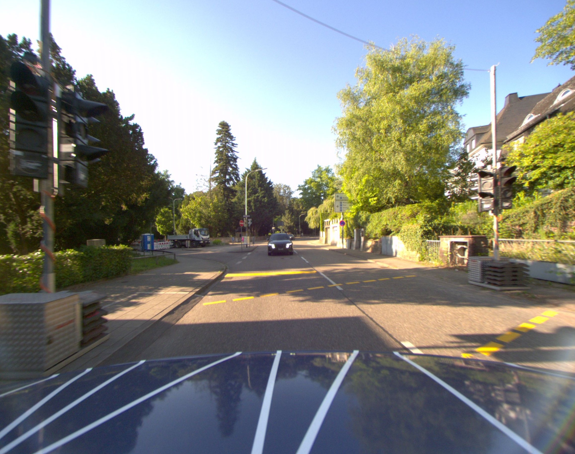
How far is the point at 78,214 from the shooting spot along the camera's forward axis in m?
6.37

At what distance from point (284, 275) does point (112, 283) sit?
238 inches

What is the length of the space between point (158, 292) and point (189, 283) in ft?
4.15

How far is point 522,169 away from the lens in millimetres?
12090

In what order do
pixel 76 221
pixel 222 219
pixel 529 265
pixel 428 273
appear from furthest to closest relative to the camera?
pixel 222 219 → pixel 428 273 → pixel 529 265 → pixel 76 221

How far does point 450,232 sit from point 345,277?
6.83 meters

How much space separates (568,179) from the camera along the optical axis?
35.2 ft

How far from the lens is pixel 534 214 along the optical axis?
11.0 m

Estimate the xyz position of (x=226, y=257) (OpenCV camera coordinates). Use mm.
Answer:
(-4674, 2354, 17049)

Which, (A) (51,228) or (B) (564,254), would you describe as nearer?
(A) (51,228)

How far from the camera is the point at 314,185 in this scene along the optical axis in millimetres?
54381

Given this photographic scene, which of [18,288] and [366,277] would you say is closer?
[18,288]

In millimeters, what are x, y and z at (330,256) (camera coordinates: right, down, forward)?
(3069, 2152, 16601)

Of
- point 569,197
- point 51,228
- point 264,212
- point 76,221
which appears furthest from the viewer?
point 264,212

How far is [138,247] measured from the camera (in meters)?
29.4

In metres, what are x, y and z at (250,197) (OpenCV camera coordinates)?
(-8.06, -6.17, 48.92)

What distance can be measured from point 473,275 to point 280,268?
7.08 metres

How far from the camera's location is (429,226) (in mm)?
11563

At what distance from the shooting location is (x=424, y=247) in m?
11.6

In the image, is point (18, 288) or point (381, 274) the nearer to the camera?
point (18, 288)

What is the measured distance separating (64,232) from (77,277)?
136 centimetres

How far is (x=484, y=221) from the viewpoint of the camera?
40.2 ft

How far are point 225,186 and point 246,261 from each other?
143 ft
